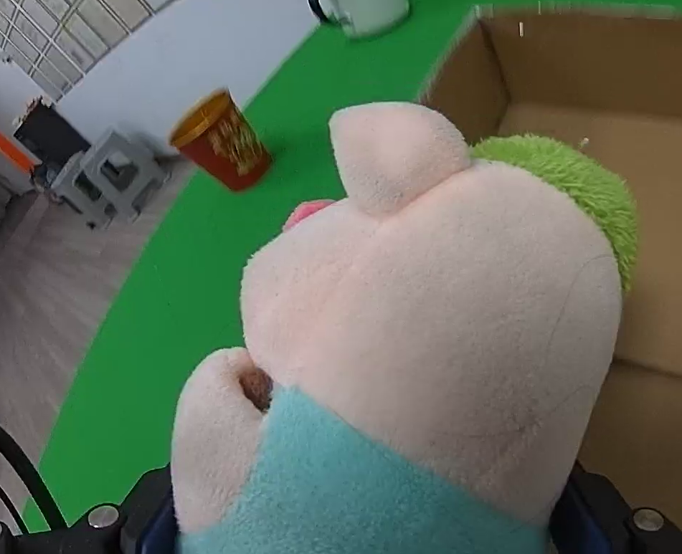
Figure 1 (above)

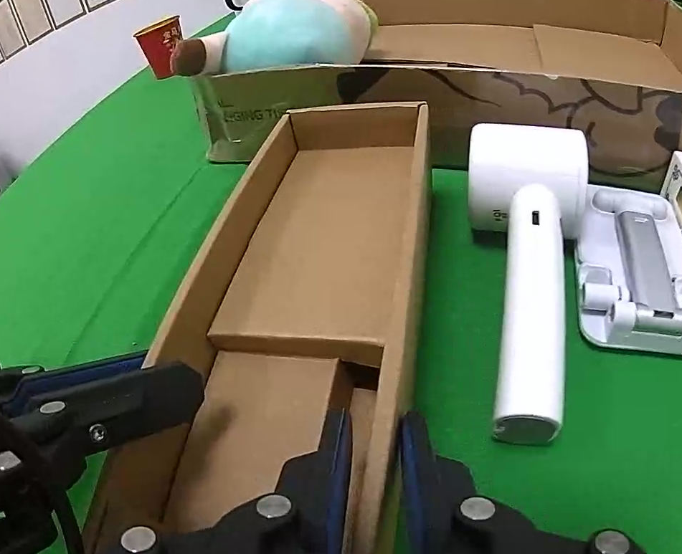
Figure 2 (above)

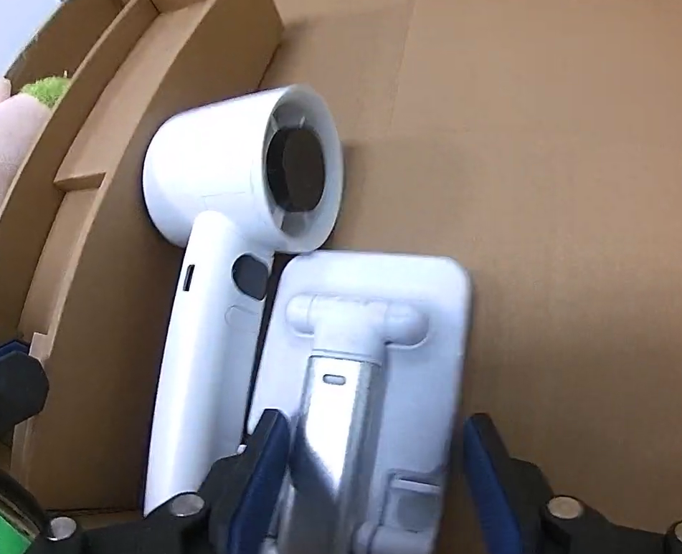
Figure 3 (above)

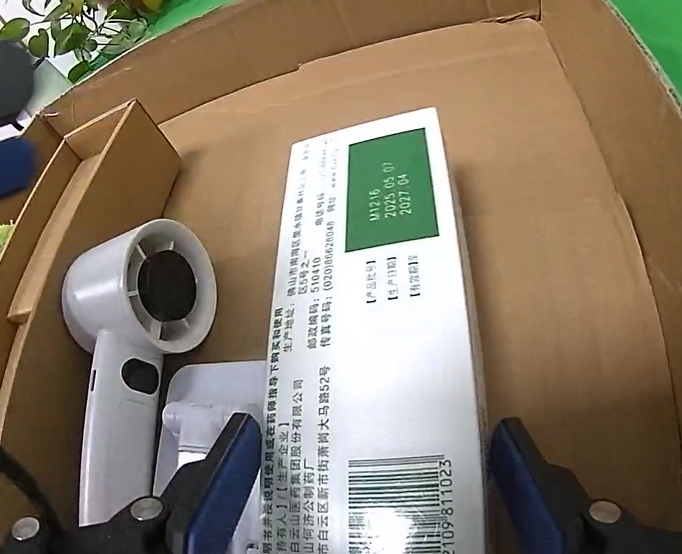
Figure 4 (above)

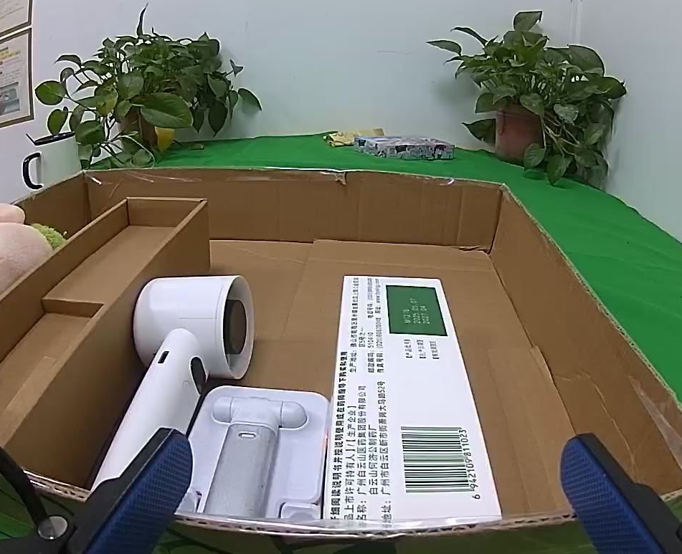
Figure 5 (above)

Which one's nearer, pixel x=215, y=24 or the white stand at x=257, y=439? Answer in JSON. {"estimate": "white stand at x=257, y=439"}
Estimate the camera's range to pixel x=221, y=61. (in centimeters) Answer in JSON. {"estimate_cm": 97}
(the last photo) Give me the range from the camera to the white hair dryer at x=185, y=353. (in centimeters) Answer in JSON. {"estimate_cm": 18}
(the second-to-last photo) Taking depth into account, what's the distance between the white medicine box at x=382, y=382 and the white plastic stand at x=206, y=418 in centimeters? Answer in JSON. {"estimate_cm": 6}
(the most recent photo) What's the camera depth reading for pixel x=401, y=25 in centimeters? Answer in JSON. {"estimate_cm": 93}
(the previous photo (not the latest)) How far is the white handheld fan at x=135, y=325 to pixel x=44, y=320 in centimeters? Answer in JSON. {"estimate_cm": 6}
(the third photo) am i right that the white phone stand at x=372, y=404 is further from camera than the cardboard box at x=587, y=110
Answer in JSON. {"estimate": false}
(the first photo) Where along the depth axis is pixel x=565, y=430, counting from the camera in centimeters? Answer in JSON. {"estimate_cm": 7}
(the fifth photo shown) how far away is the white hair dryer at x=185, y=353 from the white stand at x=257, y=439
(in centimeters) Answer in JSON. {"estimate_cm": 5}
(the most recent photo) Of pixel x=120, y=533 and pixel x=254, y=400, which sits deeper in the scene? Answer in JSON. {"estimate": "pixel x=254, y=400"}
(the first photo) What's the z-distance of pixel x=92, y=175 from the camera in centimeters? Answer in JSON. {"estimate_cm": 197}
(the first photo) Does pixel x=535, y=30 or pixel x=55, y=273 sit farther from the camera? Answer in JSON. {"estimate": "pixel x=55, y=273"}
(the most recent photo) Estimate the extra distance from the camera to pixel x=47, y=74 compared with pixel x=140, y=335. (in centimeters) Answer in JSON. {"estimate_cm": 77}
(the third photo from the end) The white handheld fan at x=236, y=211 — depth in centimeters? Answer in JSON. {"estimate_cm": 13}
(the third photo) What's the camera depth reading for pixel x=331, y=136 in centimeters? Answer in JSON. {"estimate_cm": 15}
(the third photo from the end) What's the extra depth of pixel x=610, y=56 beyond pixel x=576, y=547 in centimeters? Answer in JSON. {"estimate_cm": 10}
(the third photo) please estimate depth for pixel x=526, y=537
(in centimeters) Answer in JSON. {"estimate_cm": 6}
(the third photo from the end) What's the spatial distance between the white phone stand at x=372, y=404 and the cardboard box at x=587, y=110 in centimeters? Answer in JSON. {"estimate_cm": 14}
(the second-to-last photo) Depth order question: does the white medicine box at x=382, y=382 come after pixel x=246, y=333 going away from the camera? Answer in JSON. {"estimate": false}
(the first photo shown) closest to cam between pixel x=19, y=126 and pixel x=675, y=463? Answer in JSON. {"estimate": "pixel x=675, y=463"}
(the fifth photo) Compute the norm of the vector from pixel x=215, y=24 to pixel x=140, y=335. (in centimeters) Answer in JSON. {"estimate_cm": 101}
